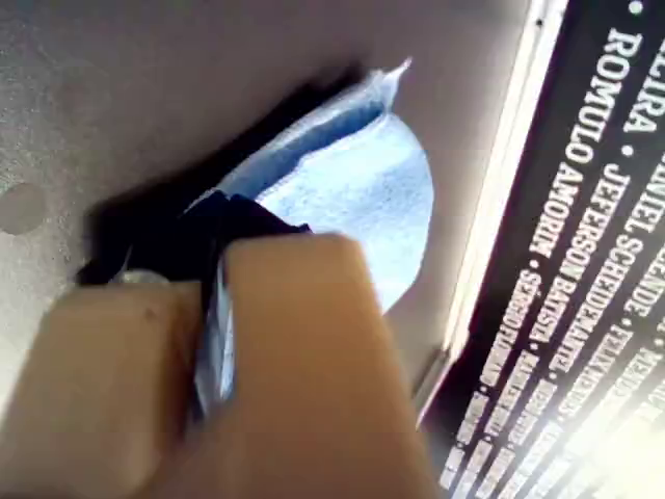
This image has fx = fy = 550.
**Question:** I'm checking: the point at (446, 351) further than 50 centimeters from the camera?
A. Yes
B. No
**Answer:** A

